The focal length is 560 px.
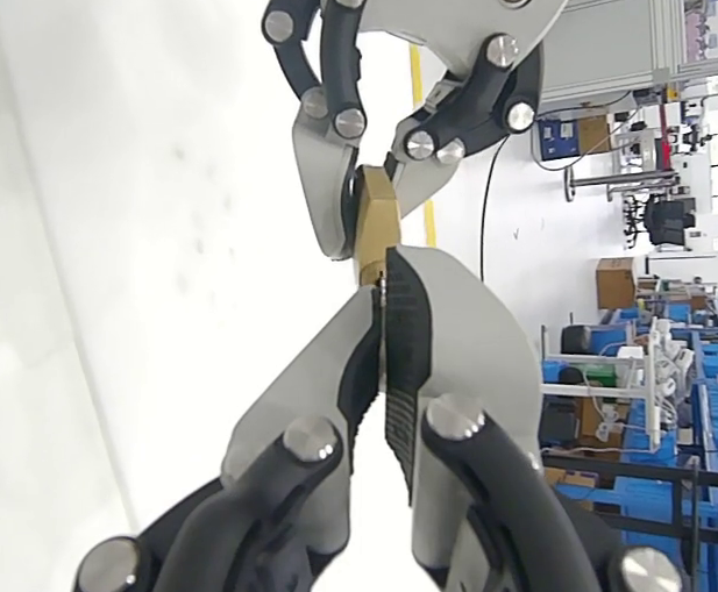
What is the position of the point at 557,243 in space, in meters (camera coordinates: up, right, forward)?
(0.431, 1.644, 4.462)

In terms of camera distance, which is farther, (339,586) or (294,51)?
(339,586)

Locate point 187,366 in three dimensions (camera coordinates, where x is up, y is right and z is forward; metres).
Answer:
(-0.039, -0.092, 0.303)

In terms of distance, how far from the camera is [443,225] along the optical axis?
8.202 feet

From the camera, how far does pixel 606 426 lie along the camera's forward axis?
311.0 centimetres

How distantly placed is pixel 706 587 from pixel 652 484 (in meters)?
0.506

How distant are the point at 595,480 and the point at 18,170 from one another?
3.289m

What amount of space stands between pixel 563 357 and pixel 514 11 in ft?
13.363

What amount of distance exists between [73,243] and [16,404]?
0.244 ft

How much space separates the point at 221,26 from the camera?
0.319 meters

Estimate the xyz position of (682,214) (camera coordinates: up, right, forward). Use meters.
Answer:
(0.954, 3.798, 6.313)

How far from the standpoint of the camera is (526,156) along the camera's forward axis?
372.9cm

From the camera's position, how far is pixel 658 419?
2879mm

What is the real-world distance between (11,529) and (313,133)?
20.9 centimetres

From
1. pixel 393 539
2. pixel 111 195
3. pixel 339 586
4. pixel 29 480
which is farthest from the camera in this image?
pixel 393 539

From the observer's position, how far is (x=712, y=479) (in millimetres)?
2189

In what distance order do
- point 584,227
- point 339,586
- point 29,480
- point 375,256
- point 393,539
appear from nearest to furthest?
1. point 375,256
2. point 29,480
3. point 339,586
4. point 393,539
5. point 584,227

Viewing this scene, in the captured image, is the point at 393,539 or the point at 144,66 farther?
the point at 393,539

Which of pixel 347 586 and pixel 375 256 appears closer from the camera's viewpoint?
pixel 375 256

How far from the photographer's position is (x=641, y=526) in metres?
2.378

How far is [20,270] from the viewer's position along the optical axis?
229 millimetres

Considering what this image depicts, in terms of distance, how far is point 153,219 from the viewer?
283mm

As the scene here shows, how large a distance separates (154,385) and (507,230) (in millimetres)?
3271
